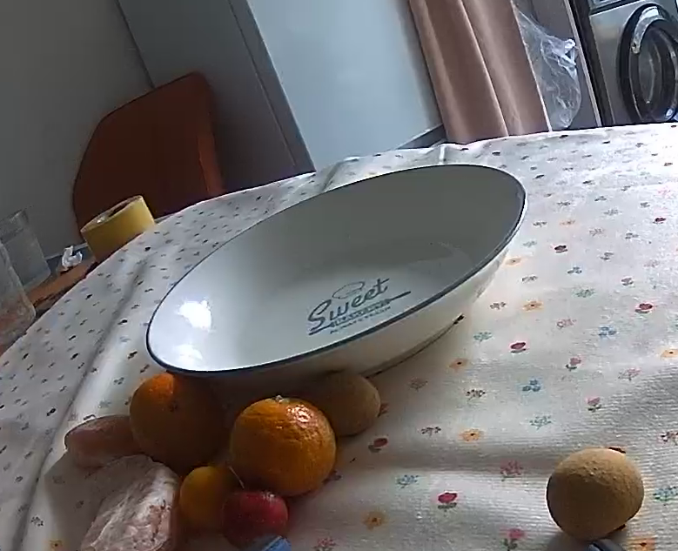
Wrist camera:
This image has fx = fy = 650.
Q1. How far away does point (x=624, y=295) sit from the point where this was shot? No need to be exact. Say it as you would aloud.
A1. Ten inches.

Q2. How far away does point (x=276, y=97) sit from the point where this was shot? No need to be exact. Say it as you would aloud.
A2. Forty-four inches.

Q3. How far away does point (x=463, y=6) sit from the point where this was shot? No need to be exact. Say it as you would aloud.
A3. Forty-eight inches.

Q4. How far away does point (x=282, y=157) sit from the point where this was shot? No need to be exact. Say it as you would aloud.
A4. Forty-seven inches.

